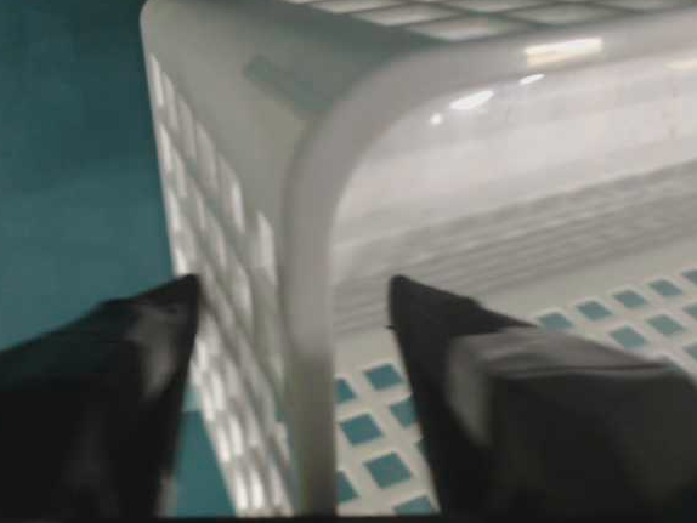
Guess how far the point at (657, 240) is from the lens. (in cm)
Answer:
29.2 cm.
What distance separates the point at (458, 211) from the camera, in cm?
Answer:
24.5 cm.
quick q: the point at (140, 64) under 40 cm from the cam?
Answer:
Yes.
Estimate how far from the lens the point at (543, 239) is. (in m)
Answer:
0.265 m.
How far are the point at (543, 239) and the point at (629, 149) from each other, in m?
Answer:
0.042 m.
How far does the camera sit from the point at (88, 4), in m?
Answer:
0.176 m.
